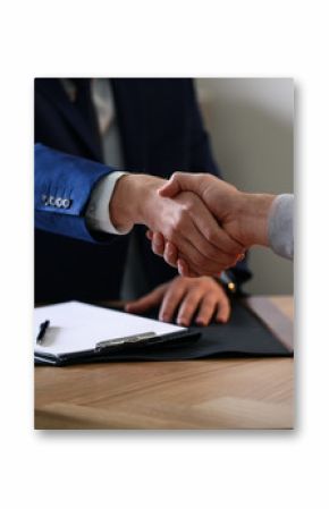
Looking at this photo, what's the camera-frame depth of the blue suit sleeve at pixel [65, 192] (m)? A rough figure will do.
1.83 m

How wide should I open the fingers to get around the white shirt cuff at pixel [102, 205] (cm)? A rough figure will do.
9 cm

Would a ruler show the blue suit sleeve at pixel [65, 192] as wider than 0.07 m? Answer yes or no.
yes

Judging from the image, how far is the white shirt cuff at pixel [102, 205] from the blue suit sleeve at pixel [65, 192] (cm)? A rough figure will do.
6 cm

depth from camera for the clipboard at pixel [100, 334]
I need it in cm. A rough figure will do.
180 cm

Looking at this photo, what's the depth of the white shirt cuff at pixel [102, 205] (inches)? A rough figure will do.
73 in

